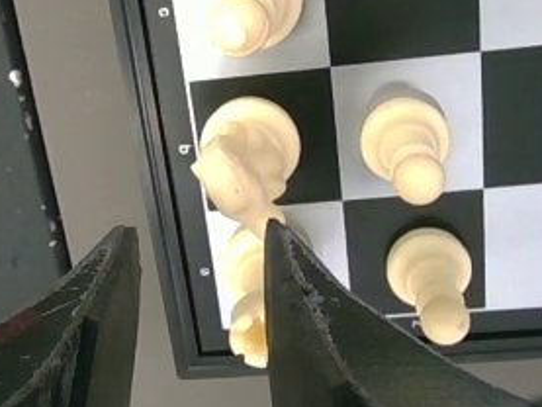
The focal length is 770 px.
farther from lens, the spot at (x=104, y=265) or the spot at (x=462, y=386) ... the spot at (x=104, y=265)
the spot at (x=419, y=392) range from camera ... 78 millimetres
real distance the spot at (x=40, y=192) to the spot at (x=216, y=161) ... 88 millimetres
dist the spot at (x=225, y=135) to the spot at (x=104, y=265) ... 58 millimetres
